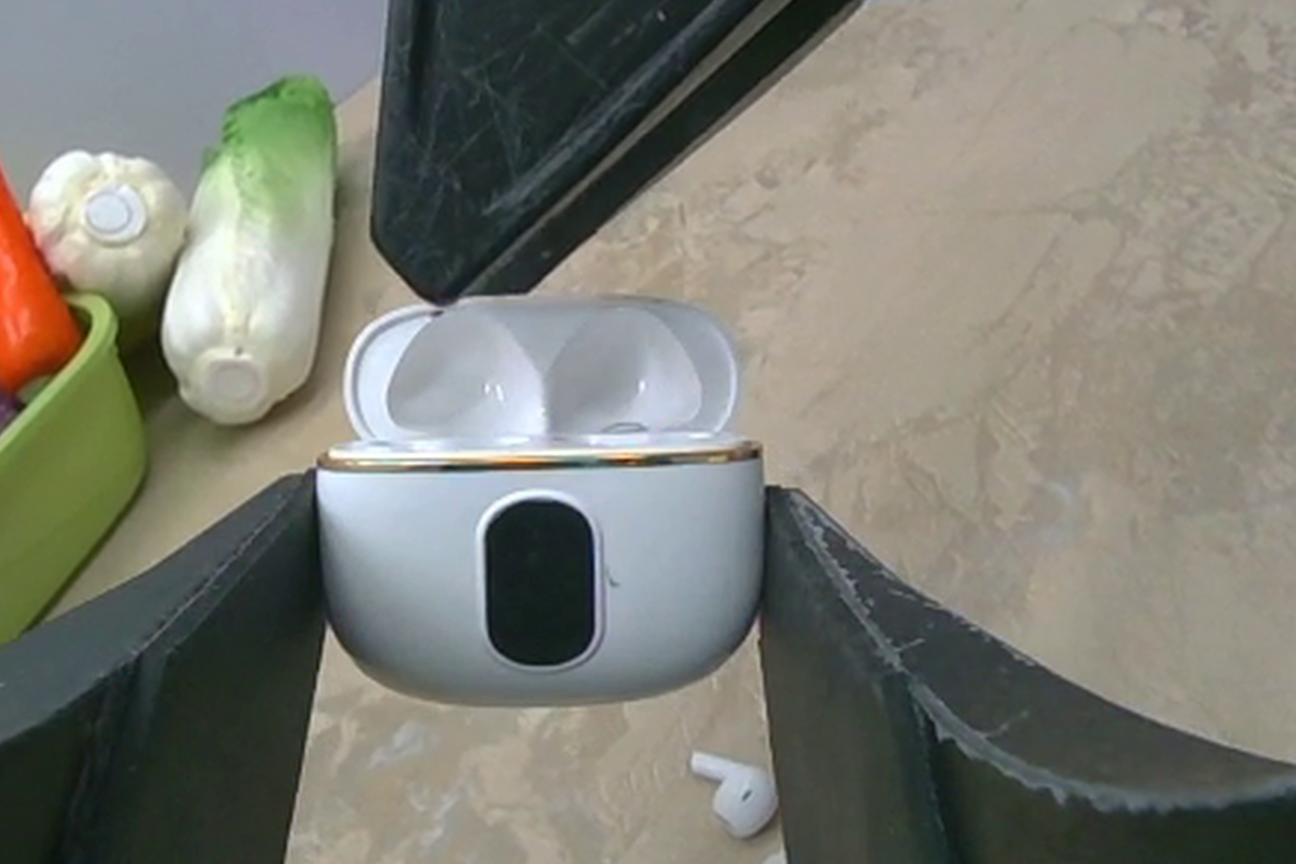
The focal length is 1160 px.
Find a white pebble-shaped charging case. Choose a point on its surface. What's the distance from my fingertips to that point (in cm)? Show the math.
Where the fingertips would meet: pixel (543, 522), depth ≈ 14.8 cm
White pebble-shaped charging case: pixel (540, 575), depth ≈ 12.9 cm
Ahead = object depth − fingertip depth = 12.9 − 14.8 = -1.9 cm
Right of the fingertips ≈ 0.1 cm
Down from the fingertips ≈ 0.3 cm
Straight-line distance = √(ahead² + right² + down²) = √((-1.9)² + 0.1² + 0.3²) = 1.9 cm
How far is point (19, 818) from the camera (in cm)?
6.7
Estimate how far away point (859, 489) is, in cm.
38.9
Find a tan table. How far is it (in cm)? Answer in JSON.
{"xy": [1122, 353], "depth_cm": 39.9}
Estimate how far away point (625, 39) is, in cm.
12.5
